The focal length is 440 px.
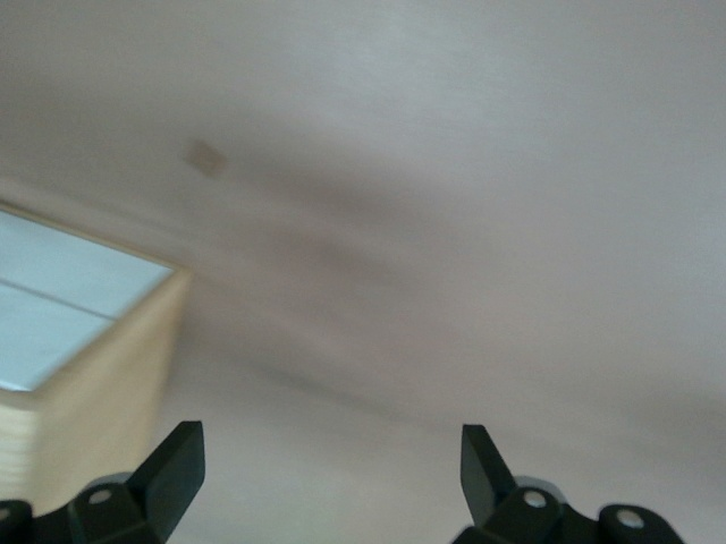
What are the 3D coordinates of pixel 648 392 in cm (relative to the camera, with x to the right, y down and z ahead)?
(29.3, 12.3, 45.1)

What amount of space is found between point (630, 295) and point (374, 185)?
10.33 inches

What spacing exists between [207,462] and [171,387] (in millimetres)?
104

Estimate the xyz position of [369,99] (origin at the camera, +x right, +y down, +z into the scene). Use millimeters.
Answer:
(3, -139, 348)

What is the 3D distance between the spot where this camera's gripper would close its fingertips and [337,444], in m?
0.334

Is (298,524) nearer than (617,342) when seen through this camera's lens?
No

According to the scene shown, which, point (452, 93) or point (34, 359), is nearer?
point (34, 359)

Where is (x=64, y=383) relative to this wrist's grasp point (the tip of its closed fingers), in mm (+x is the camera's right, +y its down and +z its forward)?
(-151, -1, 69)

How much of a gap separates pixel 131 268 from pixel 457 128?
0.952 feet

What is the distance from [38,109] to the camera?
1.143ft

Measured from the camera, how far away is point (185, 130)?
35.5 centimetres

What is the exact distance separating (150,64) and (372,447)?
1.363ft

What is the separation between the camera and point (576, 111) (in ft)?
1.154

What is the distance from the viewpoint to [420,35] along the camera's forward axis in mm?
332

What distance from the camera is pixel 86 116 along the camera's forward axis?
35.1 centimetres

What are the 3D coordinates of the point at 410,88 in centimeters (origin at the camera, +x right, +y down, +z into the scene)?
(3.5, -14.6, 34.6)

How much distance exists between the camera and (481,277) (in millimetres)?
403

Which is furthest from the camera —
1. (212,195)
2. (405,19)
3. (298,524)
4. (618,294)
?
(298,524)

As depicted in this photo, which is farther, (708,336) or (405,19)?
(708,336)

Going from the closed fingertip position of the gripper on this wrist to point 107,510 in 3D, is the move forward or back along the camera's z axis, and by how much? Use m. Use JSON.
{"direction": "back", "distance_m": 0.063}

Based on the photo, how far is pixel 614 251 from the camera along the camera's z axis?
1.295ft

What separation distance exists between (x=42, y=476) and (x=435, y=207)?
32.4 cm

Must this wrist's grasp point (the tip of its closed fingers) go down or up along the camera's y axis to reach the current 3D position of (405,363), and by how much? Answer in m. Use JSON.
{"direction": "down", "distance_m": 0.029}

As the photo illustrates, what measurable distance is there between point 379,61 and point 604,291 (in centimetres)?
28.8

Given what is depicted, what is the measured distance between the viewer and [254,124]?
1.161ft

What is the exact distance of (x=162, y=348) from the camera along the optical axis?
392mm

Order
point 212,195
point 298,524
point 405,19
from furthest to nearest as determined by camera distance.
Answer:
point 298,524
point 212,195
point 405,19
